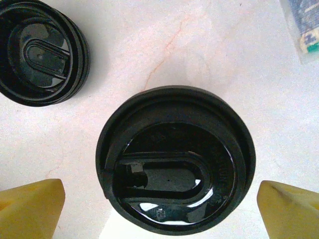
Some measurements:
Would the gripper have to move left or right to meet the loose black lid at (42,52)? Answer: left
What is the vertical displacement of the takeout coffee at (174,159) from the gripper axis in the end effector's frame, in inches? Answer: 0.5 up
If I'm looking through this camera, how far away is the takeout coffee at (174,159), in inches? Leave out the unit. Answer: 3.7
